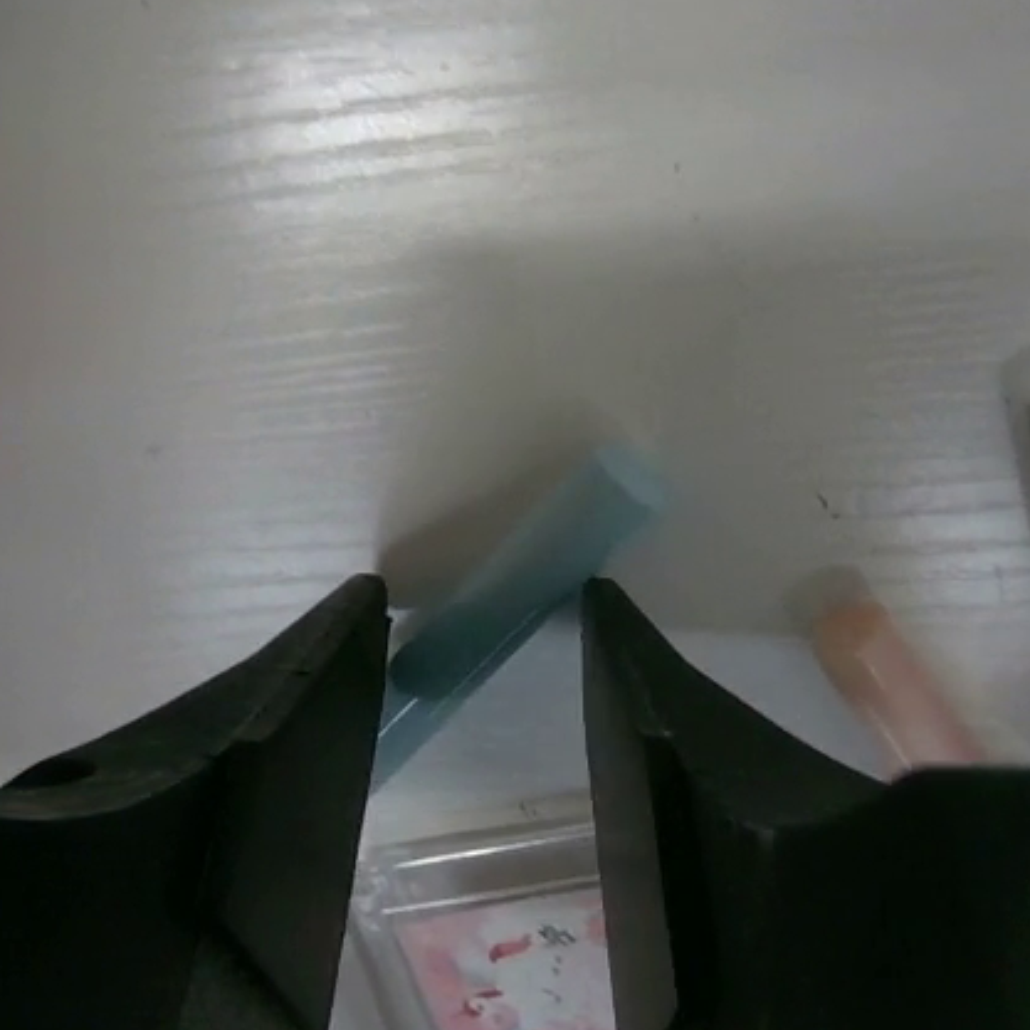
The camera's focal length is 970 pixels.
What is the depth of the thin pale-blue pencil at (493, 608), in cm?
14.4
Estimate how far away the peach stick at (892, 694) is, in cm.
15.0
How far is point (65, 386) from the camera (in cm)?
14.4
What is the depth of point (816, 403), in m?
0.135
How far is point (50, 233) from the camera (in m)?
0.135
